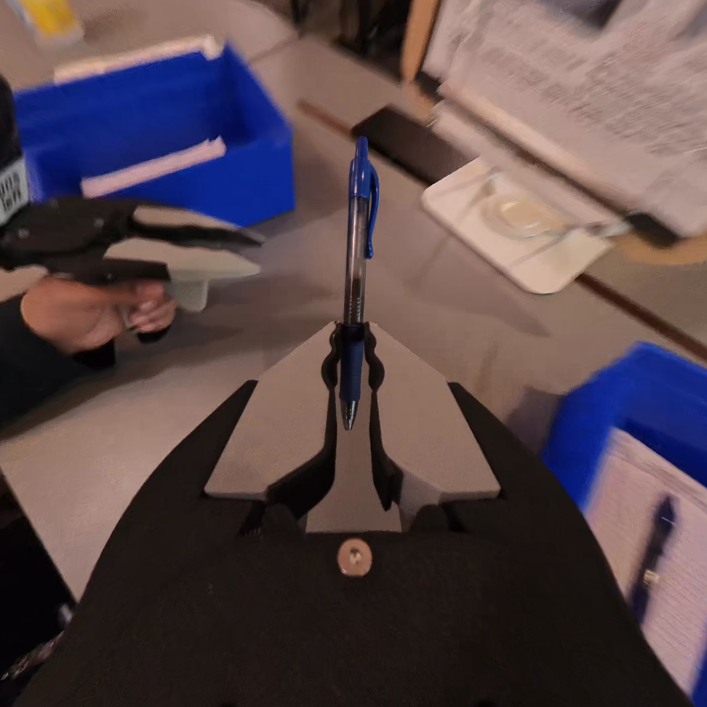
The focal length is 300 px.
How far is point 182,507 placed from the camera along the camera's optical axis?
0.198 feet

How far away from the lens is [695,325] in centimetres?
35.2

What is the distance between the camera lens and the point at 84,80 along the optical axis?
1.157 ft

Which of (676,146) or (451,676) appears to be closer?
(451,676)

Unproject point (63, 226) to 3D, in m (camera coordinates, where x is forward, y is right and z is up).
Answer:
(0.211, -0.206, 0.090)

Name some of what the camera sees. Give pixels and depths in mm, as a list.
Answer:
- notepad (688, 535): 259 mm
- pen (357, 245): 142 mm
- table (440, 336): 342 mm

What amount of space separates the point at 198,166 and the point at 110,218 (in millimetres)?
115

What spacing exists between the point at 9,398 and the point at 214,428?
0.33m

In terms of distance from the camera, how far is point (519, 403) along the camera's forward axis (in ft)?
1.03

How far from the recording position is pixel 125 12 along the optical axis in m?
0.62

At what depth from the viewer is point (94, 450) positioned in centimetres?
28.7

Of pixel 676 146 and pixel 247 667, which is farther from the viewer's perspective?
pixel 676 146

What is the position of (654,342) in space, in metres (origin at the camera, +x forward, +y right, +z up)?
(0.342, 0.348, 0.013)

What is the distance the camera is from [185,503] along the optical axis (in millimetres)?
61

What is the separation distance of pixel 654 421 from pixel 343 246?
14.67 inches

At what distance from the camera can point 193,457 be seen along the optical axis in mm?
71

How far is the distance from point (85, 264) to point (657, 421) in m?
0.48

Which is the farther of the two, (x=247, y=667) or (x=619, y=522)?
(x=619, y=522)
